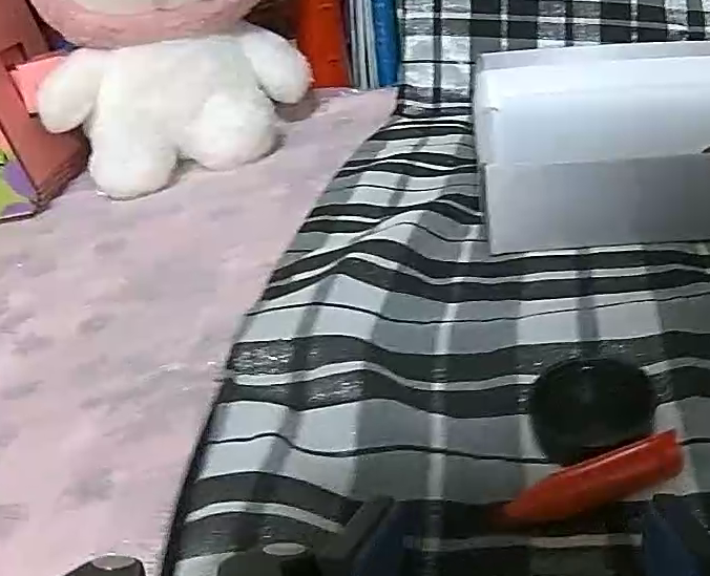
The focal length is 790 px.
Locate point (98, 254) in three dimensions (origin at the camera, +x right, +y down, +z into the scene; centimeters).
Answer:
(-12.8, -1.7, 37.3)

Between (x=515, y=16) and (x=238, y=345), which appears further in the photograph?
(x=515, y=16)

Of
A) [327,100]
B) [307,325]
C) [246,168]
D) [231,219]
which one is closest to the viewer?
[307,325]

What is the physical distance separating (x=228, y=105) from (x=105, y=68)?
83mm

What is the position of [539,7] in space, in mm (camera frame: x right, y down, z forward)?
(114, -185, 480)

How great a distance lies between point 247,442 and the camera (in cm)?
21.0

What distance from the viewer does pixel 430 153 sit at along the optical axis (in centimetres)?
40.3

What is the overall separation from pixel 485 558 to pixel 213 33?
15.24 inches

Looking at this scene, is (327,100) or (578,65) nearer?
(578,65)

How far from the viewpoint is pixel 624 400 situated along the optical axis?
19.4 cm

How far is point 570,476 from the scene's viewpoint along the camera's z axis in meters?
0.169

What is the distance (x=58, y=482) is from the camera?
0.718 feet

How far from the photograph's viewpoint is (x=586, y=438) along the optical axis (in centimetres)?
18.5

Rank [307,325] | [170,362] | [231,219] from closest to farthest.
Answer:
[307,325]
[170,362]
[231,219]

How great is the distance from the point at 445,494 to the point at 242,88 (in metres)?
0.343

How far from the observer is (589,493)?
0.546 ft

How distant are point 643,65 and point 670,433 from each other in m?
0.351

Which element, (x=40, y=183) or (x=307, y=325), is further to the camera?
(x=40, y=183)

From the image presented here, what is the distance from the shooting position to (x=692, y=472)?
0.176m

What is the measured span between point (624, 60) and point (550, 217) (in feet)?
0.777

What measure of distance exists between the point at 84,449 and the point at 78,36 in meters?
0.302

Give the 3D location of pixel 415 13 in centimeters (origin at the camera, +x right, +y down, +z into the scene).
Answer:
(3.4, -18.0, 49.3)

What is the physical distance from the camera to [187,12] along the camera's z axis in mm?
439
